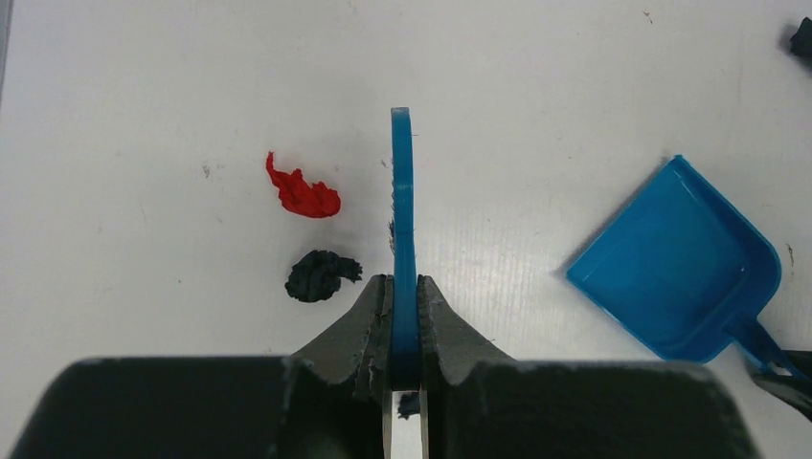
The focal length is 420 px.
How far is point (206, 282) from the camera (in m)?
0.300
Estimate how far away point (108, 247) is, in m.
0.297
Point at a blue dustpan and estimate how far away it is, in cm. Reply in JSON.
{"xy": [678, 270], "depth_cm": 31.2}
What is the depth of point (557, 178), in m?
0.312
